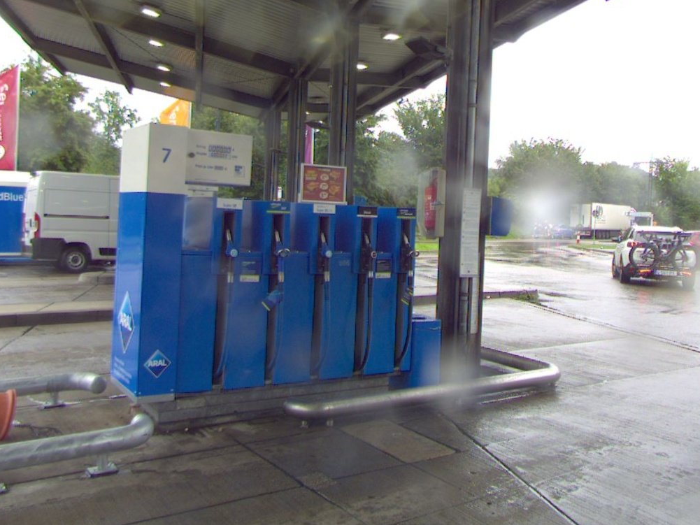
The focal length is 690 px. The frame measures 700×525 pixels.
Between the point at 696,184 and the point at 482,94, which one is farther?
the point at 696,184

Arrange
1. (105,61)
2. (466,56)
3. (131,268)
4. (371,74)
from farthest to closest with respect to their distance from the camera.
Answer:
(105,61) > (371,74) > (466,56) > (131,268)

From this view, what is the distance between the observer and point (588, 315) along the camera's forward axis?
433 inches

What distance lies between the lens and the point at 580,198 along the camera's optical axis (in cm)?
7837

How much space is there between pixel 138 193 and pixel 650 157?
273ft

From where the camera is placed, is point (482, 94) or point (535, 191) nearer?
point (482, 94)

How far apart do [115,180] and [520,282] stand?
1059cm

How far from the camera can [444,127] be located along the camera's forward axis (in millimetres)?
6305

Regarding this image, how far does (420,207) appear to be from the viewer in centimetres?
638

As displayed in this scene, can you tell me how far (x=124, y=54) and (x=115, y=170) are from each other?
56.4 ft

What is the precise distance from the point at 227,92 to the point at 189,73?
1450mm

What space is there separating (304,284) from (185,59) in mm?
16052

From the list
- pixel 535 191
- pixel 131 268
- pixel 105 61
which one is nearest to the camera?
pixel 131 268

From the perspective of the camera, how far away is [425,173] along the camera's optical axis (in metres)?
6.46

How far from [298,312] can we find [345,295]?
1.38ft

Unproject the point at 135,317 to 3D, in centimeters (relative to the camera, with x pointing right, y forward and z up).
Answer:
(-142, 457, -34)

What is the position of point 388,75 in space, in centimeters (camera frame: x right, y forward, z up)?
(106, 1915, 508)

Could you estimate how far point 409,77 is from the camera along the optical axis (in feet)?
64.5

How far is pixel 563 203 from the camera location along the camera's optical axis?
77.4 meters

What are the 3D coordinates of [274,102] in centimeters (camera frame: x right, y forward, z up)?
(-256, 2287, 518)

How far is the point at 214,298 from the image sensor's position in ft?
16.4

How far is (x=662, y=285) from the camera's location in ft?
56.3

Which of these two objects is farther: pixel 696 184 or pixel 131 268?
pixel 696 184
